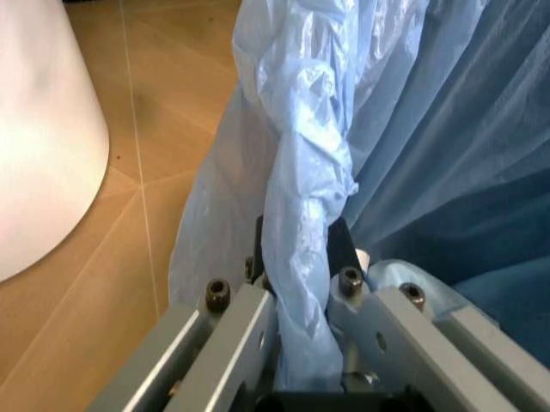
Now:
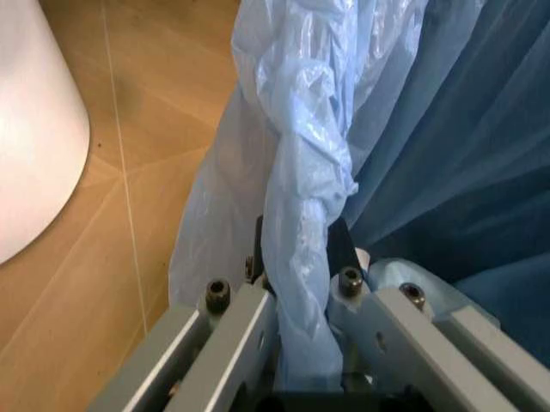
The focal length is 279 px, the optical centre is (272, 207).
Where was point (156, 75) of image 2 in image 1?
[174, 92]
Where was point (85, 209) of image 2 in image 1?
[103, 220]
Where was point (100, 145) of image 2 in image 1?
[119, 158]
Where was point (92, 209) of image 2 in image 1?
[110, 220]
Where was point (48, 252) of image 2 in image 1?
[67, 261]
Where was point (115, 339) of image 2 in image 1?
[130, 350]
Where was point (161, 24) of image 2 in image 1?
[179, 43]
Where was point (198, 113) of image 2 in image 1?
[215, 129]
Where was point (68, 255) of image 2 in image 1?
[86, 264]
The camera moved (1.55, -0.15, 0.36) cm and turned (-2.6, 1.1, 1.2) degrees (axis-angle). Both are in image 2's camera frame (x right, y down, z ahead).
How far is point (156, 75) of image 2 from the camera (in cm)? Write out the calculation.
Same point in image 1: (174, 92)
Lens distortion: small, but non-square pixels can throw off triangulation
Depth by eye ≈ 56.6 cm
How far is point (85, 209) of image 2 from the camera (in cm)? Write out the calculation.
Same point in image 1: (103, 220)
Lens distortion: small
With the camera's turn undone = (103, 220) rotated by (2.6, -1.1, -1.2) degrees = (96, 211)
Disparity in x = 96 − 85 = 11 px
Pixels from centre = 96 − 272 = -176 px
Depth = (focal length × move right − pixels from centre × move ahead) ÷ disparity = (279 × 1.55 − (-176) × 0.36) ÷ 11 = (432.45 − (-63.36)) ÷ 11 = 495.81 ÷ 11 = 45.1 cm
